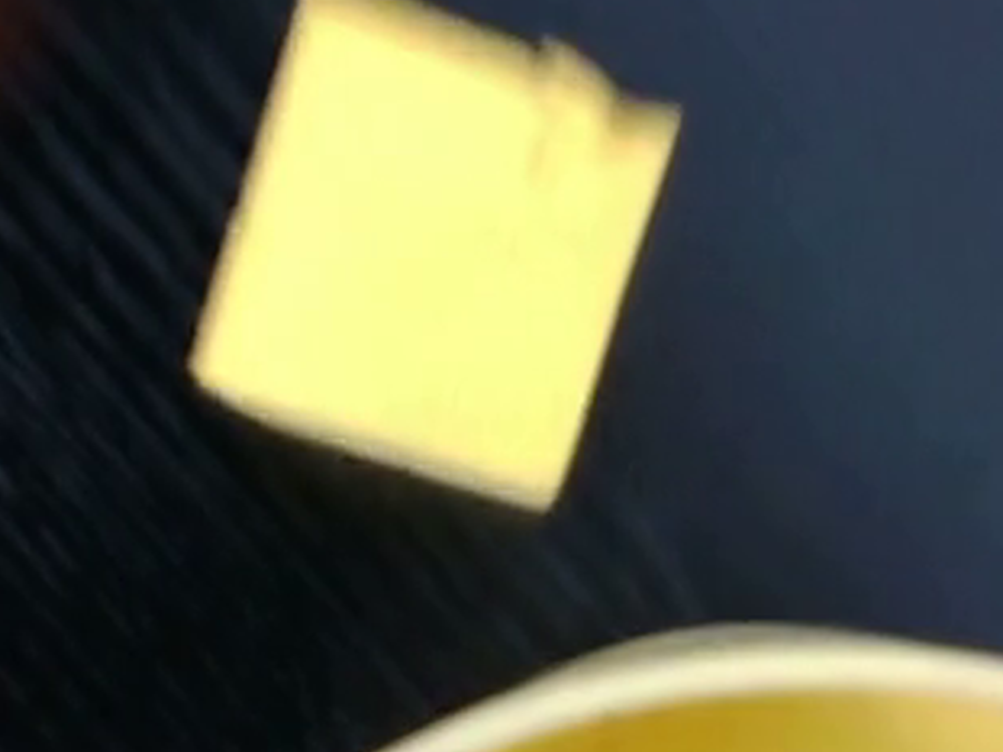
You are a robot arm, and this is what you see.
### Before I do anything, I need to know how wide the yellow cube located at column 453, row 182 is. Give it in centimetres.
It's about 4.1 cm across.

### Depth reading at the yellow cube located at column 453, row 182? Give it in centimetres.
Looks like 20.7 cm.

